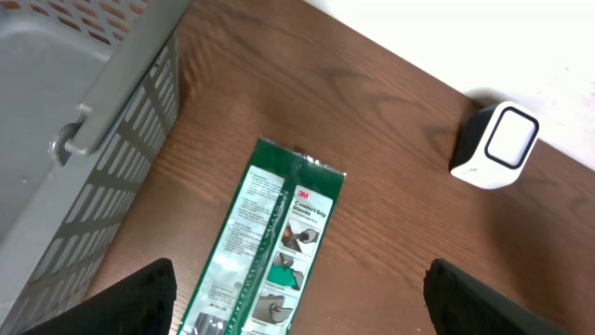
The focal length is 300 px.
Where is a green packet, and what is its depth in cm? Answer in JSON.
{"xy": [257, 271], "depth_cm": 39.7}
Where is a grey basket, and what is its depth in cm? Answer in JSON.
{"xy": [89, 49], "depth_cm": 37.1}
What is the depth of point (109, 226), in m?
0.29
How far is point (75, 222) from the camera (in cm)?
19.5
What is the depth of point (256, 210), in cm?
41.4
